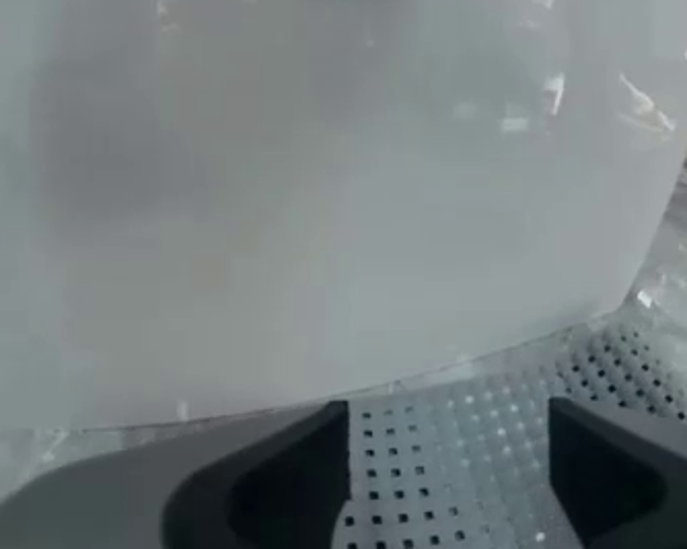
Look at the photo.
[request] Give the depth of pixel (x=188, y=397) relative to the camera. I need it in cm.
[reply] 41.1
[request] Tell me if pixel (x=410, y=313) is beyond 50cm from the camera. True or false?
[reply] false
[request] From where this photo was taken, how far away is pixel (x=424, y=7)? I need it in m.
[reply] 0.178
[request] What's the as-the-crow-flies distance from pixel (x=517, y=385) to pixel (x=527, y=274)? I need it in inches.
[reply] 6.1
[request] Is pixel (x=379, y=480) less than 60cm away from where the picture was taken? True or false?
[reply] true
